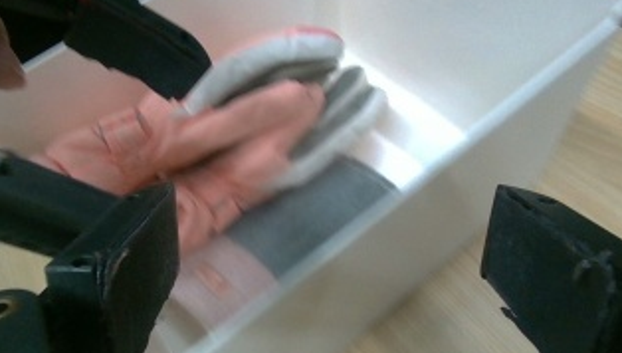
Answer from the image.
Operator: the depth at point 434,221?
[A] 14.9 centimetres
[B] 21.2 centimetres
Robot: [B]
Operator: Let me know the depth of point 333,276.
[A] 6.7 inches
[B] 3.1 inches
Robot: [A]
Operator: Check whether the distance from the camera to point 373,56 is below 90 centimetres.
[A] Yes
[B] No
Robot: [A]
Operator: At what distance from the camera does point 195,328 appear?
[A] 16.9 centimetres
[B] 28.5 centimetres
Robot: [B]
